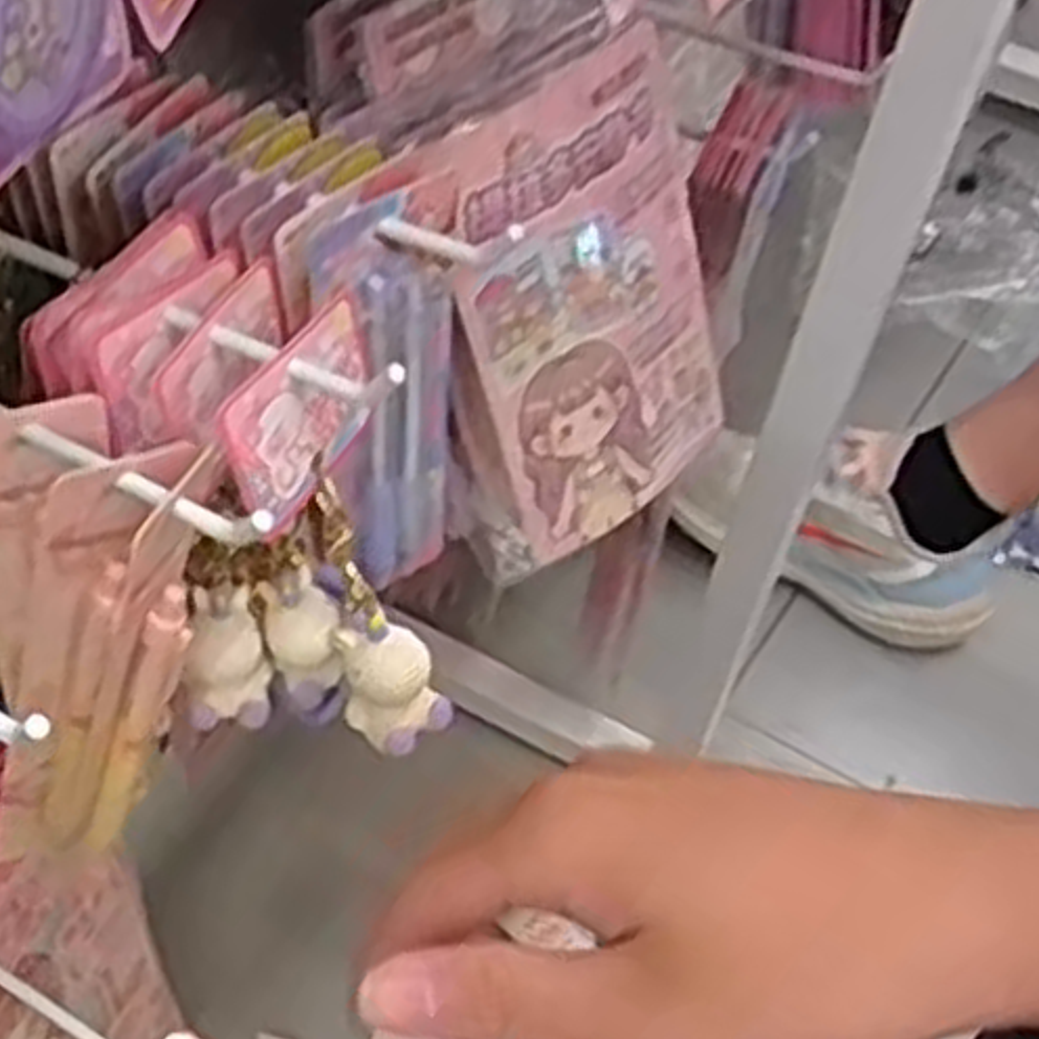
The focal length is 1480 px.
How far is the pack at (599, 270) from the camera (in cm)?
59.4
